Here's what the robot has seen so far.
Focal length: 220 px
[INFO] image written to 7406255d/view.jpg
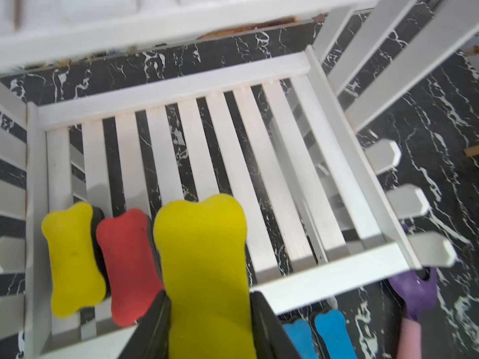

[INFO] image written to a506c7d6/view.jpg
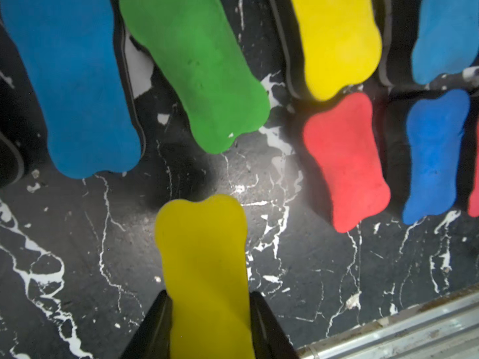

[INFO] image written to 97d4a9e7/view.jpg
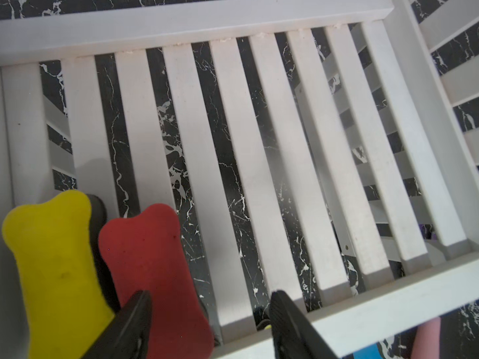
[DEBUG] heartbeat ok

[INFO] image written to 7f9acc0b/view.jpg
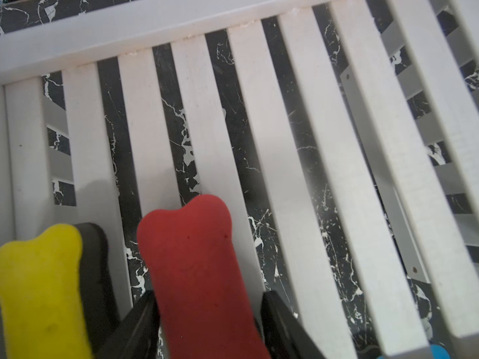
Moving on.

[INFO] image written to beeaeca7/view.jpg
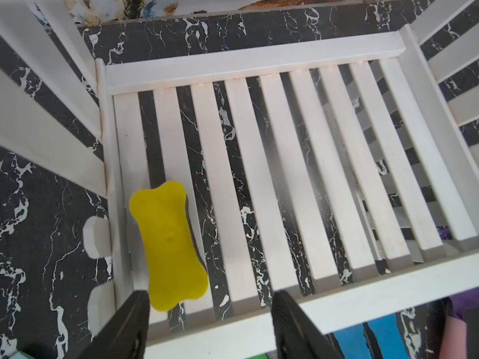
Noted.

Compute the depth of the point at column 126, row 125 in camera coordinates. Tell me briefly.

Somewhere near 6.5 in.

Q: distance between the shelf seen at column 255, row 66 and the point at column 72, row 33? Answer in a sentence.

They're about 5.2 in apart.

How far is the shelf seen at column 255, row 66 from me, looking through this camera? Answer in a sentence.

I'd say 7.5 in.

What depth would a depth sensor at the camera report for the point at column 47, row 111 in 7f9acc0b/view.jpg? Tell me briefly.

Depth: 4.3 in.

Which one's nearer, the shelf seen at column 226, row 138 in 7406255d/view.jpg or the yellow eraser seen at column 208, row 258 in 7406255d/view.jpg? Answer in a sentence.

I'd say the yellow eraser.

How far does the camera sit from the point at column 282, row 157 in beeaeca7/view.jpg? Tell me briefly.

Looks like 7.2 in.

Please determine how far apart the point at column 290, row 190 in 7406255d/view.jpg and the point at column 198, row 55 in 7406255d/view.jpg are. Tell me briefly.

Just about 12.3 in.

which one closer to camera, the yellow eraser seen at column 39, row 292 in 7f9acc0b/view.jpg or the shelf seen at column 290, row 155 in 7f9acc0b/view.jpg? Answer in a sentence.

I'd say the yellow eraser.

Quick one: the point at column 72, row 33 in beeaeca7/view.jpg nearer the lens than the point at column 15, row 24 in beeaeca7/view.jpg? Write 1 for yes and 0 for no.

0

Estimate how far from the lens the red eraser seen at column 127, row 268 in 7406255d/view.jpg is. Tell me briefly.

Roughly 5.7 in from the viewpoint.

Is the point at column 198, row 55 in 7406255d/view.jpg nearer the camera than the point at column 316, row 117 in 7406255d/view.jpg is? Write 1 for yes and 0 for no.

0

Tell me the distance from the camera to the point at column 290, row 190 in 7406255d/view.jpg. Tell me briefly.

Close to 8.5 in.

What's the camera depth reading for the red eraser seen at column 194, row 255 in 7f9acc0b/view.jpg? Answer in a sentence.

I'd estimate 3.3 in.

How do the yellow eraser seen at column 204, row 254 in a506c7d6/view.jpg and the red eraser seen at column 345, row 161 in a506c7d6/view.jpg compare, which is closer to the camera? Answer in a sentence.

The yellow eraser is in front.

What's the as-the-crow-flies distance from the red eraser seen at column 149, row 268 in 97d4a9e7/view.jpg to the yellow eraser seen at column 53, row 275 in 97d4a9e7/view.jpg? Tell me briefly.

Best guess: 1.6 in.

